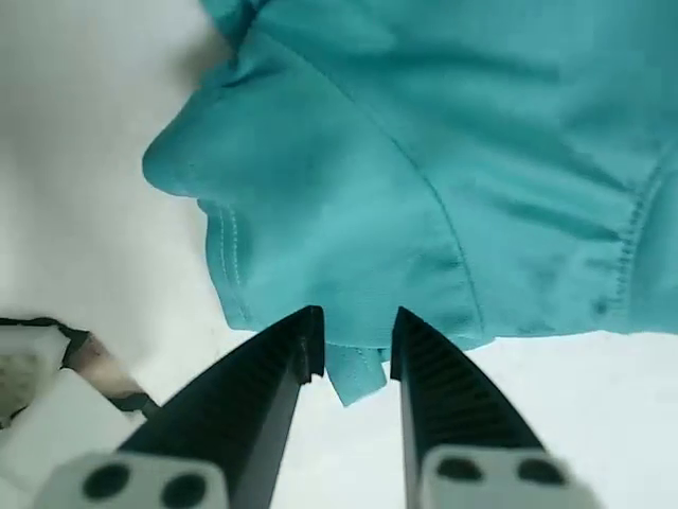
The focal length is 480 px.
(1) What depth does the camera see the teal fabric at <425, 160> at?
(A) 0.04m (B) 0.16m (C) 0.08m
Solution: B
(2) What's the camera depth reading for the spot at <648, 252>?
(A) 0.10m (B) 0.17m
Solution: B
(3) Find the distance between the spot at <114, 413> and the camera.
(A) 0.20m (B) 0.13m (C) 0.30m
Solution: A
(4) closer to camera: the spot at <185, 361> or the spot at <344, 187>?
(A) the spot at <185, 361> (B) the spot at <344, 187>
Solution: B
(5) Let me know the depth of the spot at <380, 150>.
(A) 0.25m (B) 0.15m
Solution: B
(6) Tell me the distance between the camera and the spot at <649, 274>.
(A) 0.03m (B) 0.17m (C) 0.05m (D) 0.09m
Solution: B
(7) What depth would a depth sensor at the camera report for the spot at <49, 234>?
(A) 0.18m (B) 0.10m
Solution: A
